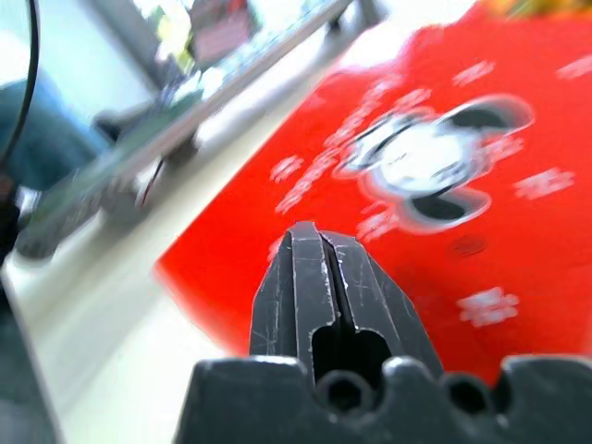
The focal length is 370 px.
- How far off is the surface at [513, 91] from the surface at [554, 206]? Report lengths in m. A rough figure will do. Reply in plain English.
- A straight line from the surface at [554, 206] to the surface at [513, 91] would be 0.06 meters long.
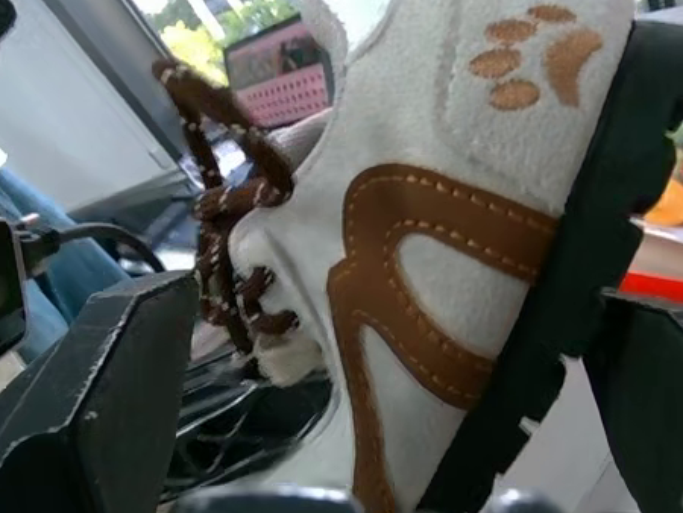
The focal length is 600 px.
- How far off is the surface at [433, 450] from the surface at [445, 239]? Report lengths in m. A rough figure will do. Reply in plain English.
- A straight line from the surface at [445, 239] to the surface at [433, 450] would be 0.03 meters long.
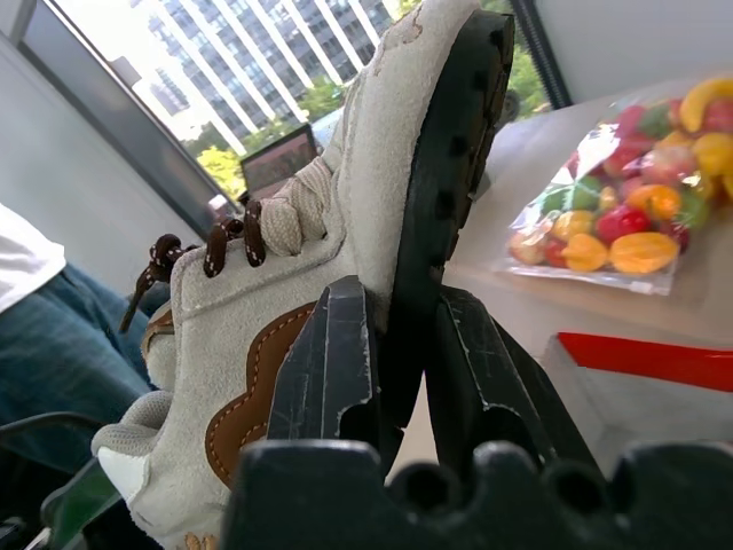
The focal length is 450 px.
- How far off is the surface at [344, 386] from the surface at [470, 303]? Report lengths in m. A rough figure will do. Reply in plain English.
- A straight line from the surface at [470, 303] to the surface at [344, 386] would be 0.03 meters long.
